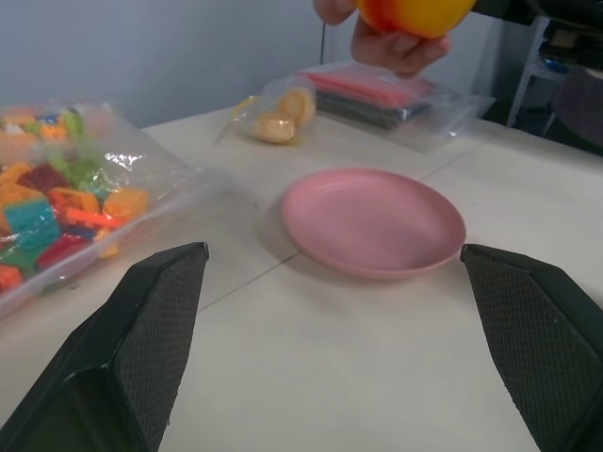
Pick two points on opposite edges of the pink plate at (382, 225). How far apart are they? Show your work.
Actual size ≈ 18.8 cm
Opposite edges: (282, 206), (463, 242)
Apparent size = √((463 - 282)² + (242 - 206)²) = 185 px
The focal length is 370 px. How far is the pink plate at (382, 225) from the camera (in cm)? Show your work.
Depth = focal length · actual size / apparent size = 370 · 18.8 / 185 = 37.6 cm
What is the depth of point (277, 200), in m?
0.444
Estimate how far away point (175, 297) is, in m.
0.079
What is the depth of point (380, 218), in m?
0.417
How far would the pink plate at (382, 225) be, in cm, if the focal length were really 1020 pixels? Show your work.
Depth = focal length · actual size / apparent size = 1020 · 18.8 / 185 = 103.7 cm
